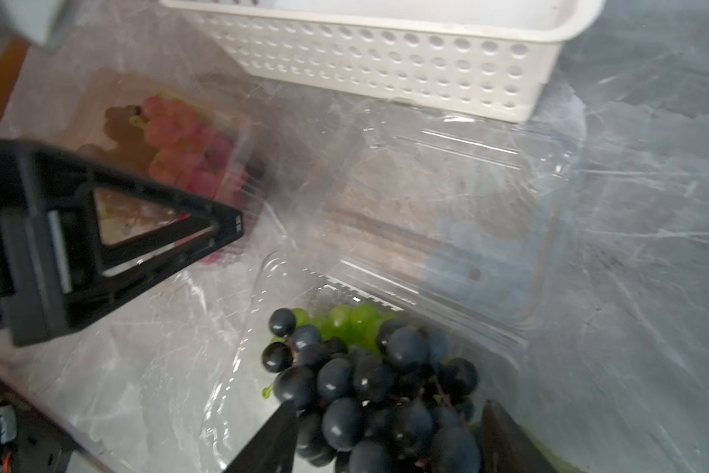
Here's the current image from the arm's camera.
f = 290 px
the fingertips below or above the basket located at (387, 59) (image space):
below
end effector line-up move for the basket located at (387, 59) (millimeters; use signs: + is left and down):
(2, -109)
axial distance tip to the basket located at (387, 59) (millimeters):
163
